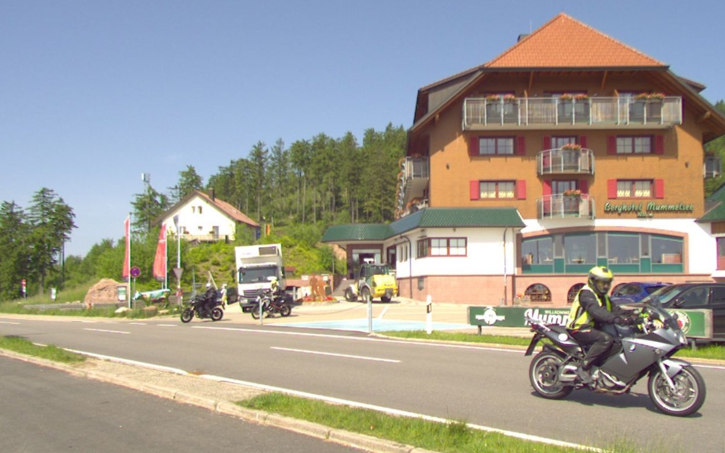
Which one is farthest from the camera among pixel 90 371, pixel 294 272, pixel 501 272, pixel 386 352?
pixel 294 272

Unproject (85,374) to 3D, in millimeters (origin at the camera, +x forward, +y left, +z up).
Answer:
(9596, 4469, -2333)

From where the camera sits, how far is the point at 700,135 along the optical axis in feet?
129

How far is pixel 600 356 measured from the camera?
660 centimetres

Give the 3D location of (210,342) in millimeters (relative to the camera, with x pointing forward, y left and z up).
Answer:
(16378, 4199, -3121)

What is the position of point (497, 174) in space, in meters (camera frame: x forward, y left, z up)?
(39.60, -9.06, 3.34)

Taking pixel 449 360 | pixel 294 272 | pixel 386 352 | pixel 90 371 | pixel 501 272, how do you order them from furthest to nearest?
pixel 294 272, pixel 501 272, pixel 386 352, pixel 449 360, pixel 90 371

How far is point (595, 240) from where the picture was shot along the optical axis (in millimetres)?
39003

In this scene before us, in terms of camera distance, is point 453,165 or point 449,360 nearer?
point 449,360

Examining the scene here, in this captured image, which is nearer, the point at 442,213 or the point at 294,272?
the point at 442,213

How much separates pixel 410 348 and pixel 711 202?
34543 mm

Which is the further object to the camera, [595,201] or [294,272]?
[294,272]

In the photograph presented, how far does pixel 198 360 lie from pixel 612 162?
34.6 m

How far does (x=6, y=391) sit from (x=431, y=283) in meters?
30.9

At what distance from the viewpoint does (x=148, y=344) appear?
51.8 ft

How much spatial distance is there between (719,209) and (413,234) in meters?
20.2

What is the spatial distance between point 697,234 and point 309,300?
2597 cm

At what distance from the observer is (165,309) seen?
3735 centimetres

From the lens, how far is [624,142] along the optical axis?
4001 cm

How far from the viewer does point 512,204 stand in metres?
39.3

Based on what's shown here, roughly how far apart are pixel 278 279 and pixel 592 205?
2075cm

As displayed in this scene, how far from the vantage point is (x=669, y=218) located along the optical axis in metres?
38.7

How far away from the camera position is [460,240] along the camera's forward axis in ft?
125
